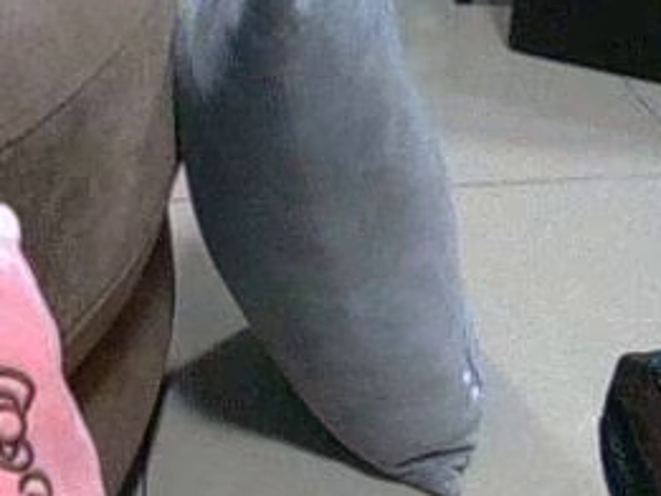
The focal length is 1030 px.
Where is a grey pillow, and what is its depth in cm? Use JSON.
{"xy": [317, 178], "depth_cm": 54.8}
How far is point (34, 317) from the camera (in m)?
0.35
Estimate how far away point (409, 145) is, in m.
0.57
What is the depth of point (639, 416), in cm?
9.7
